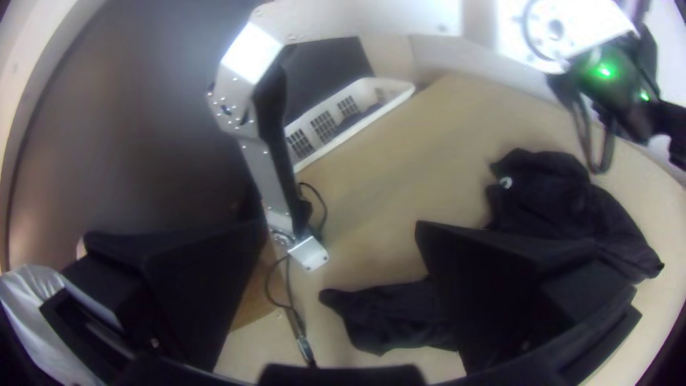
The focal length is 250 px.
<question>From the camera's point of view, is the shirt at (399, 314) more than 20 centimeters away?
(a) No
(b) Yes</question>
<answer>(b) Yes</answer>
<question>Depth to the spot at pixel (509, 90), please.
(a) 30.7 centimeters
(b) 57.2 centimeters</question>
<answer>(b) 57.2 centimeters</answer>
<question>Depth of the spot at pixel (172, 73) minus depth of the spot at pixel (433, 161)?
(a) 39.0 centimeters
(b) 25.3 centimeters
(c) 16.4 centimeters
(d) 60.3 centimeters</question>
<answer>(d) 60.3 centimeters</answer>
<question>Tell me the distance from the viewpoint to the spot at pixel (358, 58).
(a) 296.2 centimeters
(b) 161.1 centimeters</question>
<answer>(b) 161.1 centimeters</answer>
